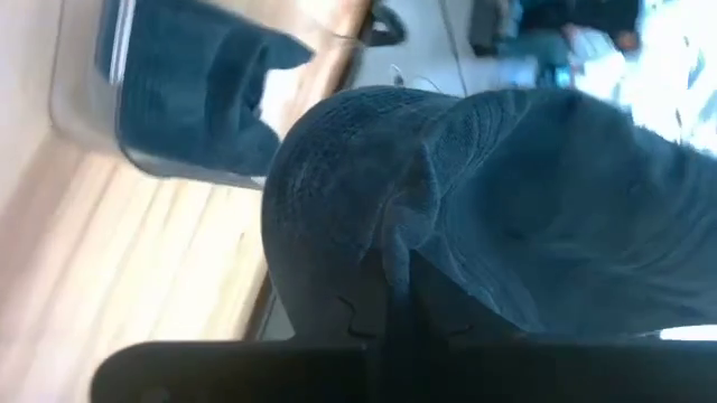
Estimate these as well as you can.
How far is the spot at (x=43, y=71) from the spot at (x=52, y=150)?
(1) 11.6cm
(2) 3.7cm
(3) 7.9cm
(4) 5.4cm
4

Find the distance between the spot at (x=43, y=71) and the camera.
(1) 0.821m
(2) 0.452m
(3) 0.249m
3

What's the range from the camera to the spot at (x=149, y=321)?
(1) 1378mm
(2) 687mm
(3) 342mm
3

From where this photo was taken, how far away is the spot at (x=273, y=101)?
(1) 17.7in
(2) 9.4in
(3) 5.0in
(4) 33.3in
1

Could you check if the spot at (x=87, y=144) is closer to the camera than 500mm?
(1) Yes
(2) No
1

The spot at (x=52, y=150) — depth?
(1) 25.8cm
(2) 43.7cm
1

